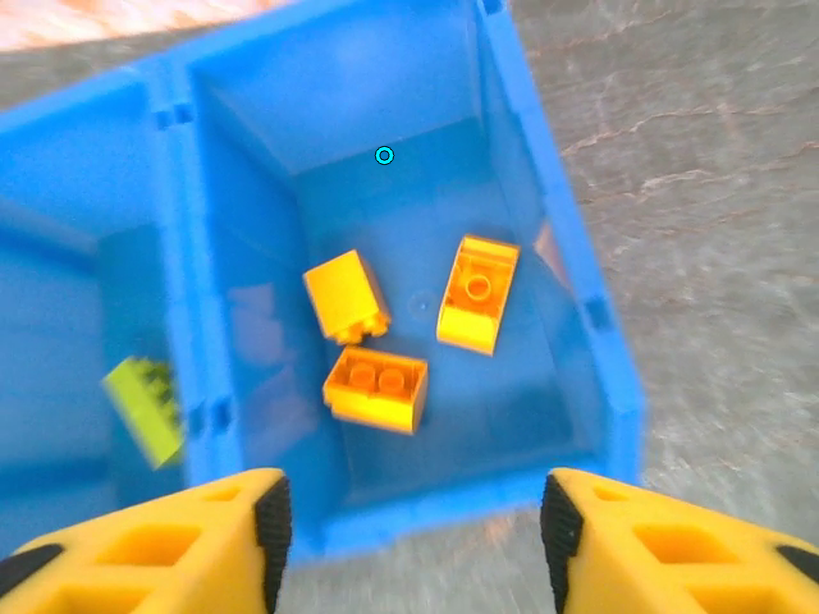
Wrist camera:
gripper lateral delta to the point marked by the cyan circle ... Left by 20 millimetres.
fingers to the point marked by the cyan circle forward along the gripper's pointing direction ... 261 millimetres.
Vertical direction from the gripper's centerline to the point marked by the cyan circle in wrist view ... Up.
